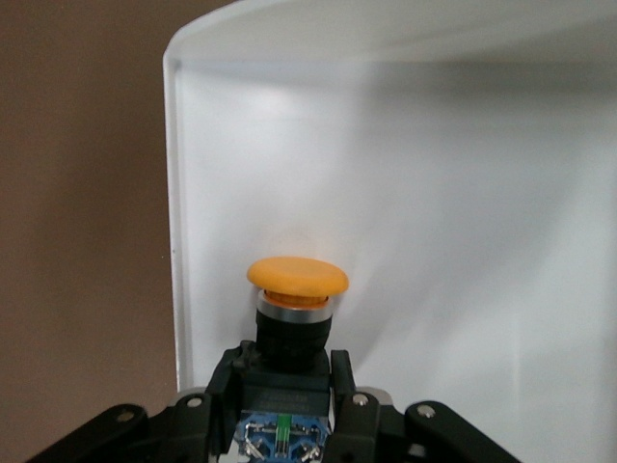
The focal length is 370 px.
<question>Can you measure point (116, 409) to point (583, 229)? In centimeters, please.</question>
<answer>20.1 cm</answer>
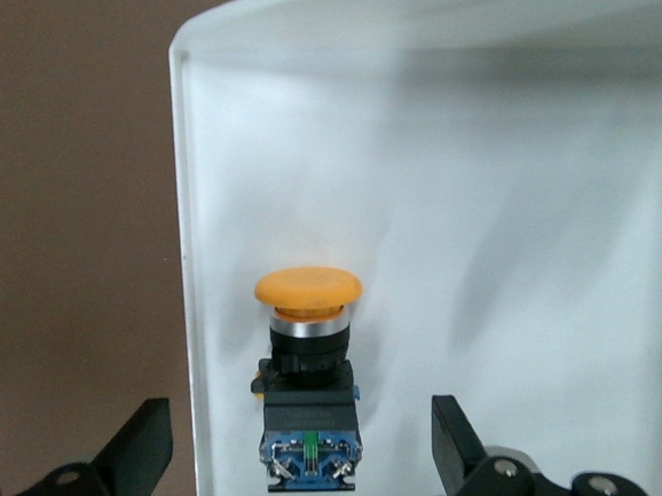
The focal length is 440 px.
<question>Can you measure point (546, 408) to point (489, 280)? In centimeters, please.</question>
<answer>6.7 cm</answer>
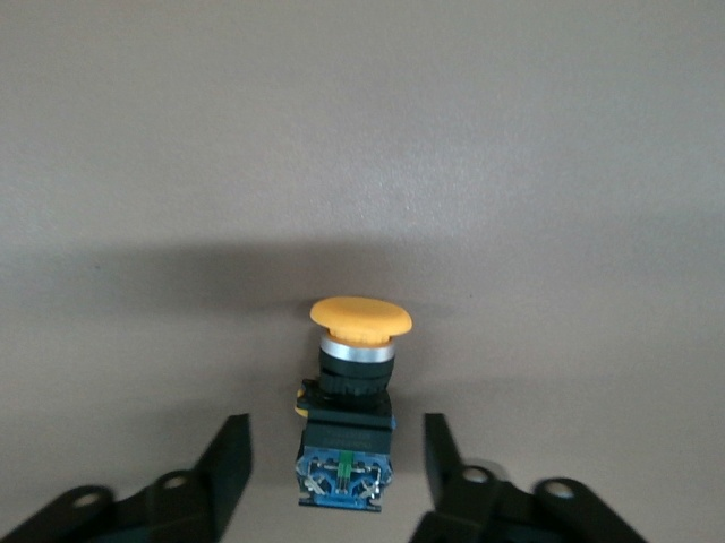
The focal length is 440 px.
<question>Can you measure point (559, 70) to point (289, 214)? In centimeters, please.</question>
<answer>12.5 cm</answer>
